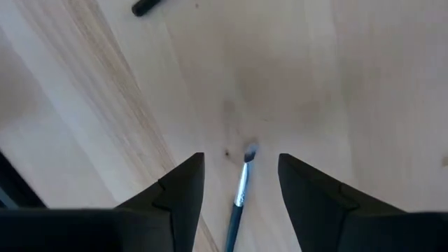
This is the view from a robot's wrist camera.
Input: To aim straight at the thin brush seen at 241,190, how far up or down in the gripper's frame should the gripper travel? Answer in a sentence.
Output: Offset is 2.8 centimetres down.
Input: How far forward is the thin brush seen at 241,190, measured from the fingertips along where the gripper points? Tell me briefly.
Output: Roughly 1.6 centimetres ahead of the tips.
